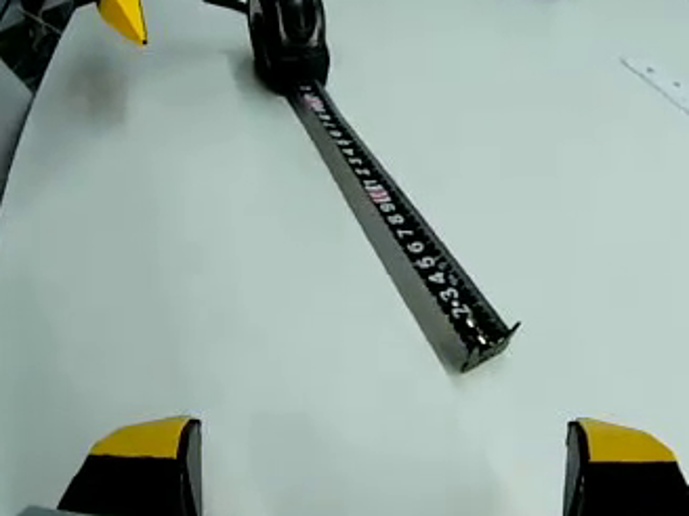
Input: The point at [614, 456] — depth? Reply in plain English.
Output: The z-distance from the camera to the point at [614, 456] is 7.6 centimetres.
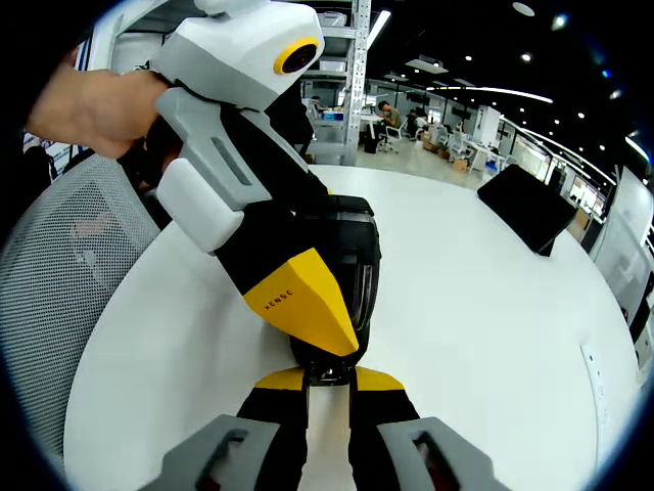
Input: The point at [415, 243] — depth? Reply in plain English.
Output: The z-distance from the camera to the point at [415, 243] is 25.4 centimetres.
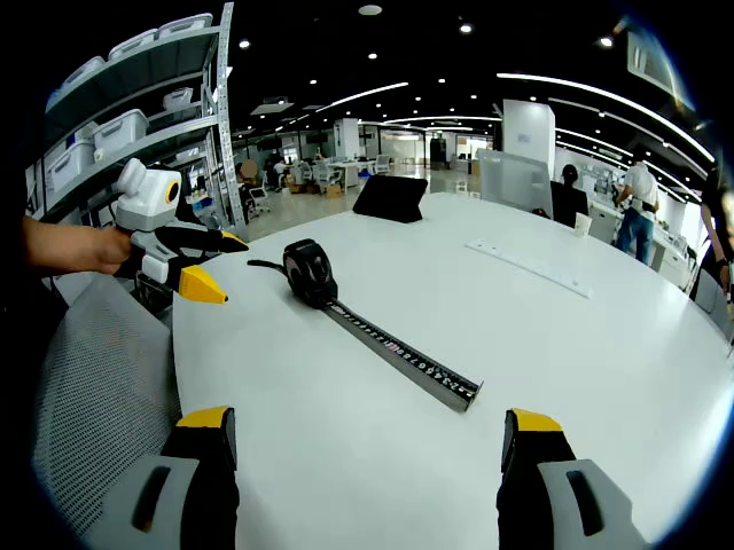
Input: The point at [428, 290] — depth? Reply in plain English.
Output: The z-distance from the camera to the point at [428, 290] is 34.7 centimetres.
